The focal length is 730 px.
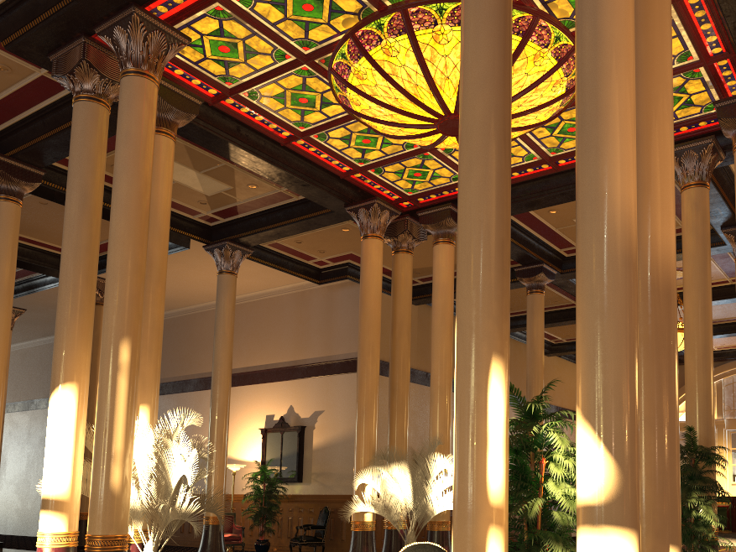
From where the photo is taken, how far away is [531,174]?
11.4 meters

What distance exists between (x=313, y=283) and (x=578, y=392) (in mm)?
13684

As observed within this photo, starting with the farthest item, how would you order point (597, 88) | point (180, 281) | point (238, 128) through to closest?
1. point (180, 281)
2. point (238, 128)
3. point (597, 88)

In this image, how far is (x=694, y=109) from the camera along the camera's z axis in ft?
31.1

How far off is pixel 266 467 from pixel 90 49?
1002 cm

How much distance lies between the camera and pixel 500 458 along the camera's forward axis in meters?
4.29

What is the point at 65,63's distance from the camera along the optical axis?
8340 millimetres

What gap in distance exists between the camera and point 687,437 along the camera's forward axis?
320 inches

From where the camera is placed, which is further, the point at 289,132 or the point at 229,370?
the point at 229,370

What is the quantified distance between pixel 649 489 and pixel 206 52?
22.7 feet

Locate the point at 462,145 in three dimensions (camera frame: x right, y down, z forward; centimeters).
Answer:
(62, -84, 497)

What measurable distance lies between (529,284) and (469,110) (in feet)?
32.9

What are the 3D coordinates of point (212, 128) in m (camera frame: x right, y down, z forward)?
(-1.98, -1.82, 10.05)

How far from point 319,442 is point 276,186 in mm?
6429

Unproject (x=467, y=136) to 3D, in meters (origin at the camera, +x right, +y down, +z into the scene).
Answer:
(0.64, -0.89, 4.95)

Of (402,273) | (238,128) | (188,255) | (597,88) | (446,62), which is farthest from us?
(188,255)

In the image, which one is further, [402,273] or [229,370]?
[229,370]

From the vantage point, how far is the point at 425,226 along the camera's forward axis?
12133 mm

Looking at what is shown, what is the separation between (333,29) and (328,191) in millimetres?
3562

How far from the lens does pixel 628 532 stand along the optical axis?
3654 millimetres

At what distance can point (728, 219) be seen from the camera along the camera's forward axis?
39.4 ft

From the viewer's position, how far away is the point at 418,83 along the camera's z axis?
8.39m
